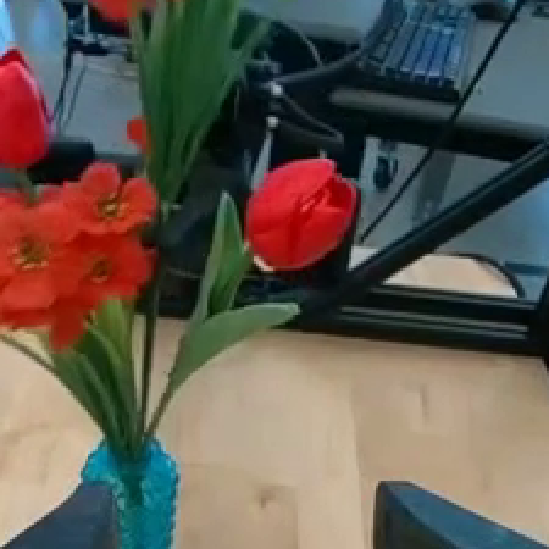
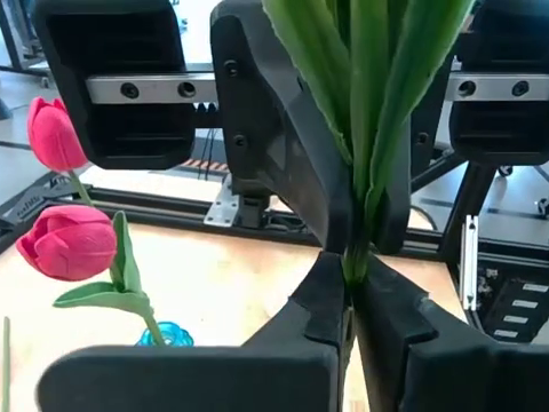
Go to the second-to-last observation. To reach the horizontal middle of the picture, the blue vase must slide right.
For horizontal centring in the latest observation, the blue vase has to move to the right.
